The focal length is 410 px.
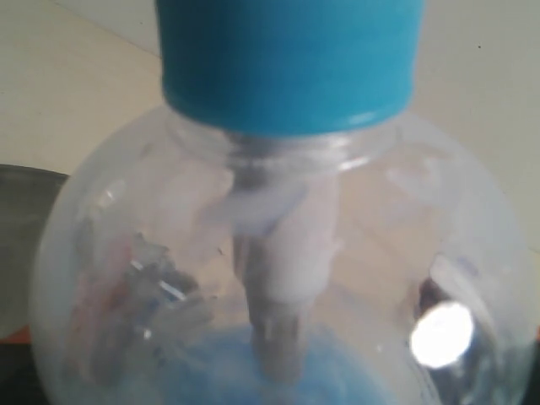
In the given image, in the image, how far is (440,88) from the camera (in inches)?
17.08

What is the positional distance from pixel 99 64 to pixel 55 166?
223 mm

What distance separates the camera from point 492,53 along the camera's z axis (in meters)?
0.399

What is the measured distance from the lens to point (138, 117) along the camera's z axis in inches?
17.41

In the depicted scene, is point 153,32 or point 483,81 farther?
point 153,32

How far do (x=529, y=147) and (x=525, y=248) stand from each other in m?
0.115

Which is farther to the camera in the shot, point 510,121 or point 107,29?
point 107,29

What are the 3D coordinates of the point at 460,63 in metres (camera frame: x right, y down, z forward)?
(0.190, -0.121, 0.416)

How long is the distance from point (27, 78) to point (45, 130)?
0.342 feet

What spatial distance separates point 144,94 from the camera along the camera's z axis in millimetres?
486

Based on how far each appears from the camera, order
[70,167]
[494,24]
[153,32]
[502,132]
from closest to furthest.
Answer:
[70,167]
[494,24]
[502,132]
[153,32]

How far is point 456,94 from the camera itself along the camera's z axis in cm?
42.9

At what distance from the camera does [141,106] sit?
463 mm

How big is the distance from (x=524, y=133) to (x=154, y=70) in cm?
43.6

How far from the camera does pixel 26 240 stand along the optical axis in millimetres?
267

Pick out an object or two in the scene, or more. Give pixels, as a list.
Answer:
- blue collar (291, 59)

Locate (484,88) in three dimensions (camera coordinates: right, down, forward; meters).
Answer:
(0.213, -0.097, 0.414)

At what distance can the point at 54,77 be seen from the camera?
1.507ft
